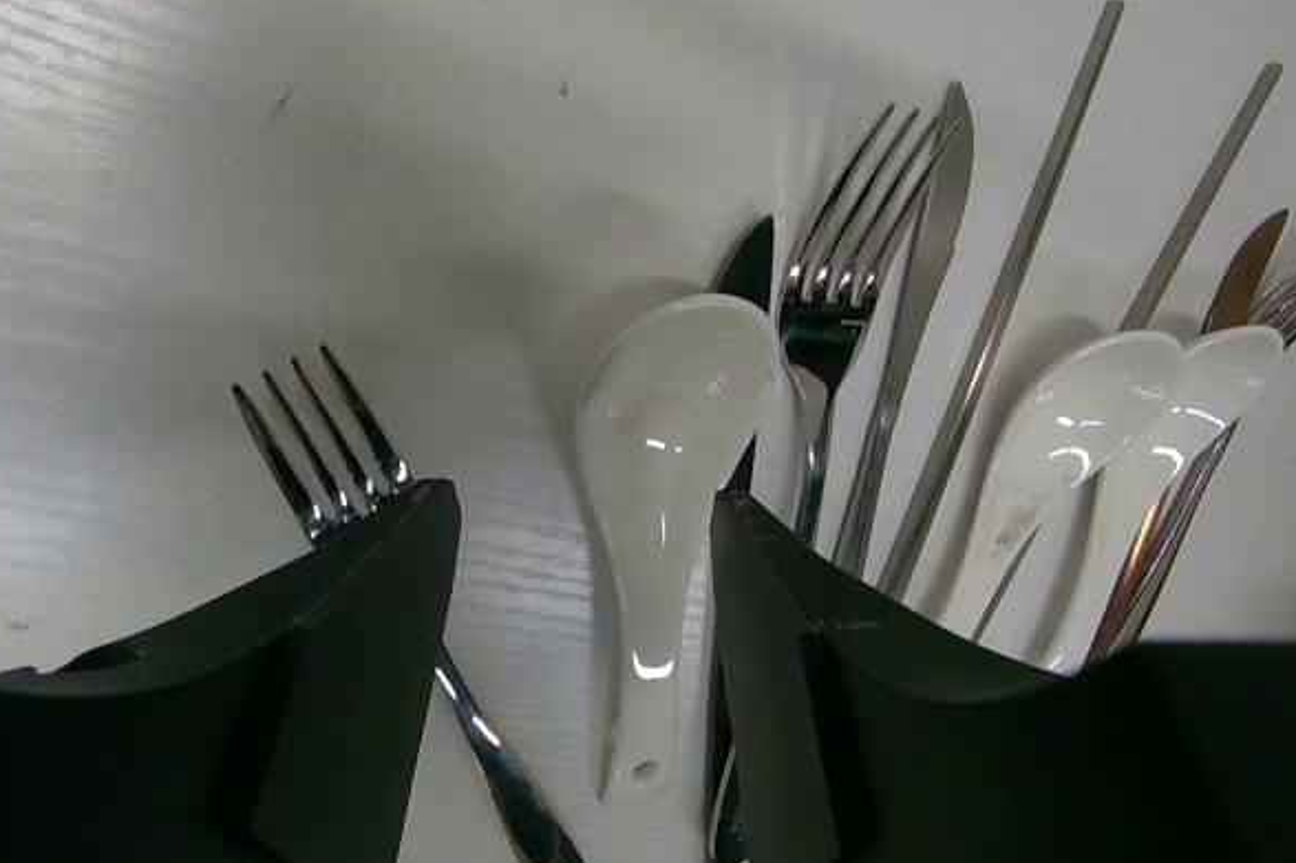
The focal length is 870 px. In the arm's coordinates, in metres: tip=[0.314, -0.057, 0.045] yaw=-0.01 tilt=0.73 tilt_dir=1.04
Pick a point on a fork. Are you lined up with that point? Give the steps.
Fork: at (840, 261)
Going straight down, the gripper lands at: (518, 449)
Error right in the image ~ 0.076 m
Error up in the image ~ 0.036 m
Image right, in the arm's axes = (cos(yaw), sin(yaw)) = (cos(-0.01), sin(-0.01)) = (1.000, -0.010)
Image up, in the arm's axes = (-sin(yaw), cos(yaw)) = (0.010, 1.000)
Move = error right * image right + error up * image up = 0.076 * (1.000, -0.010) + 0.036 * (0.010, 1.000) = (0.076, 0.035) m
Target = tip + move = (0.314, -0.057) + (0.076, 0.035) = (0.390, -0.022) m
Distance to move = sqrt(0.076**2 + 0.035**2) = 0.084 m
Lined up (within 0.02 m)? 0.084 >= 0.02, so no
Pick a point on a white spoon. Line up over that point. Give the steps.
White spoon: at (1233, 365)
Going straight down, the gripper lands at: (518, 449)
Error right in the image ~ 0.193 m
Error up in the image ~ 0.006 m
Image right, in the arm's axes = (cos(yaw), sin(yaw)) = (cos(-0.01), sin(-0.01)) = (1.000, -0.010)
Image up, in the arm's axes = (-sin(yaw), cos(yaw)) = (0.010, 1.000)
Move = error right * image right + error up * image up = 0.193 * (1.000, -0.010) + 0.006 * (0.010, 1.000) = (0.193, 0.004) m
Target = tip + move = (0.314, -0.057) + (0.193, 0.004) = (0.507, -0.053) m
Distance to move = sqrt(0.193**2 + 0.004**2) = 0.193 m
Lined up already (within 0.02 m)? 0.193 >= 0.02, so no
